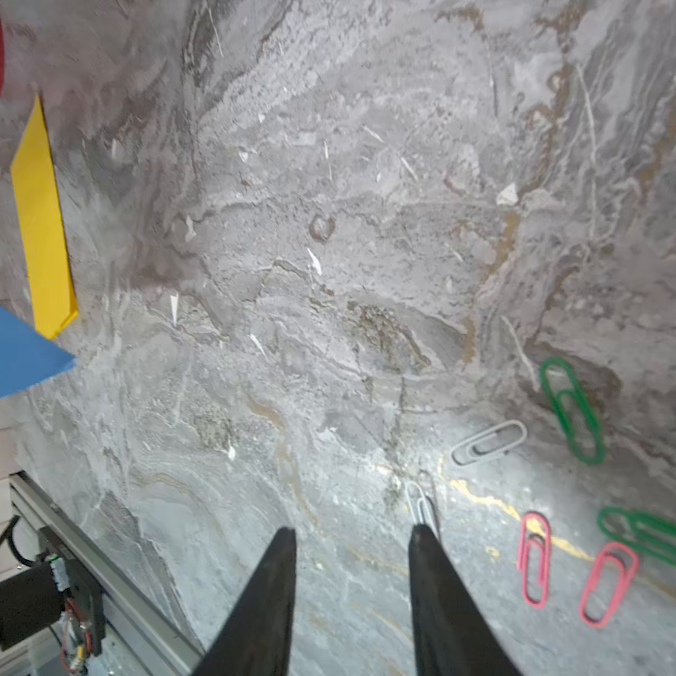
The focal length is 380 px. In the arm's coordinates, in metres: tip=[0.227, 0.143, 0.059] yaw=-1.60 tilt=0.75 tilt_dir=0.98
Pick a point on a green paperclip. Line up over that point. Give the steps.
Green paperclip: at (645, 543)
Spot straight below the gripper: (446, 475)
Error right in the picture ≈ 0.056 m
Error up in the picture ≈ 0.000 m
Picture right, in the arm's axes = (cos(yaw), sin(yaw)) = (cos(-1.60), sin(-1.60)) = (-0.029, -1.000)
Picture up, in the arm's axes = (-sin(yaw), cos(yaw)) = (1.000, -0.029)
Move = error right × picture right + error up × picture up = 0.056 × (-0.029, -1.000) + 0.000 × (1.000, -0.029) = (-0.002, -0.056) m
Target = tip + move = (0.227, 0.143) + (-0.002, -0.056) = (0.225, 0.087) m
Length of the move = √((-0.002)² + (-0.056)²) = 0.056 m
Lined up already (within 0.02 m)? 0.056 ≥ 0.02, so no
